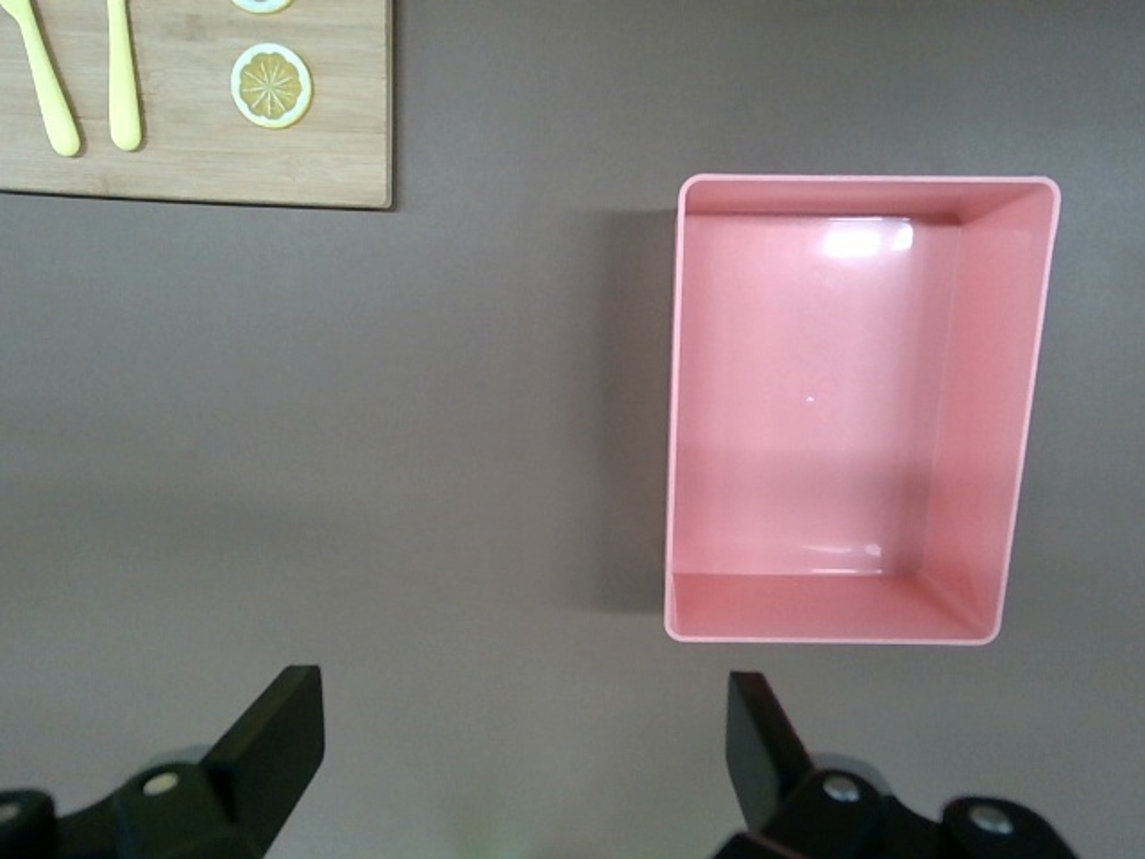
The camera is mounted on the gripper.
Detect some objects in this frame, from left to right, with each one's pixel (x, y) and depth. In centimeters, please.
- yellow utensil: [61, 129], 51.3 cm
- yellow utensil: [126, 124], 51.3 cm
- wooden cutting board: [197, 145], 52.1 cm
- lemon slice: [271, 85], 51.1 cm
- pink plastic bin: [854, 365], 55.0 cm

